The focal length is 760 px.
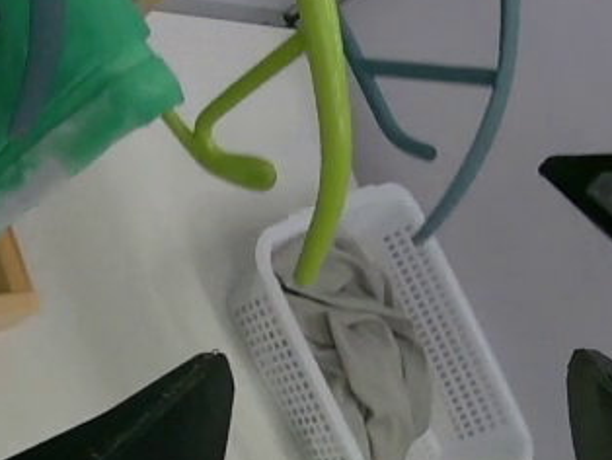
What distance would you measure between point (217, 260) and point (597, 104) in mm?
435

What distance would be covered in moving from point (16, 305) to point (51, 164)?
331 millimetres

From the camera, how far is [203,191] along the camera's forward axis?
0.779 metres

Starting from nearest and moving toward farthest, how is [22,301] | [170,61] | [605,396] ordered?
[605,396], [22,301], [170,61]

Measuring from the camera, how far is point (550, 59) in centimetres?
82.9

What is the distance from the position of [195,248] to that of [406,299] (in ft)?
0.828

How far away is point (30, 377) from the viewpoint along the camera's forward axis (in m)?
0.587

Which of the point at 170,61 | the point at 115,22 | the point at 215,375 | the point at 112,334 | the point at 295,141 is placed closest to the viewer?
the point at 215,375

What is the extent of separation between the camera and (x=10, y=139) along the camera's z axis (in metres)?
0.243

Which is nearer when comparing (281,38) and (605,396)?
(605,396)

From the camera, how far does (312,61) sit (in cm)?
20.3

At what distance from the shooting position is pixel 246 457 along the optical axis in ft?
2.256

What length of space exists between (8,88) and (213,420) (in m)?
0.141

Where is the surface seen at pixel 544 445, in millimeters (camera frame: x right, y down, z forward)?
(290, 262, 888)

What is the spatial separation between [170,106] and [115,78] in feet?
0.057

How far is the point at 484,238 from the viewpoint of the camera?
90.8 centimetres

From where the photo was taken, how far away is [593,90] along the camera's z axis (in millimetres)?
801

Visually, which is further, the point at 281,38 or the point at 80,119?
the point at 281,38

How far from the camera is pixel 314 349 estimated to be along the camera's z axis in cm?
70.8

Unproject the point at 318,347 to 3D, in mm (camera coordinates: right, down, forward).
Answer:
(13, 111, 712)

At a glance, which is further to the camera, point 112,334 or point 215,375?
point 112,334

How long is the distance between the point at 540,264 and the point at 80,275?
506 millimetres

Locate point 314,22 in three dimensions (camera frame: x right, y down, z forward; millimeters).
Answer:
(3, -52, 197)
